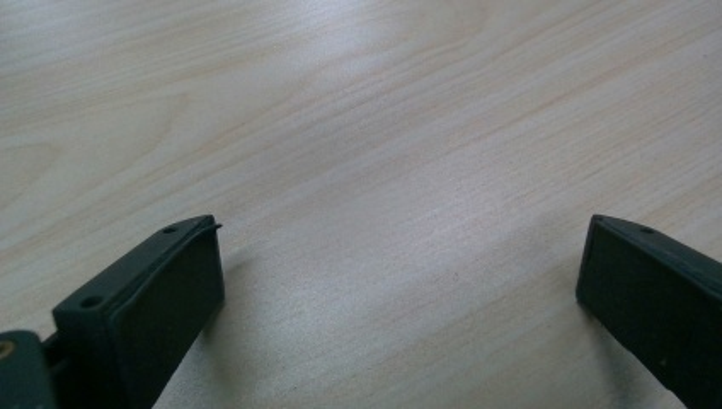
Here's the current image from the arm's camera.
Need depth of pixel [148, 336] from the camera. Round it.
Approximately 0.06 m
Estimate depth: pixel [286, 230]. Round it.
Approximately 0.11 m
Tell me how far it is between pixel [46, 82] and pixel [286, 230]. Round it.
Approximately 0.11 m
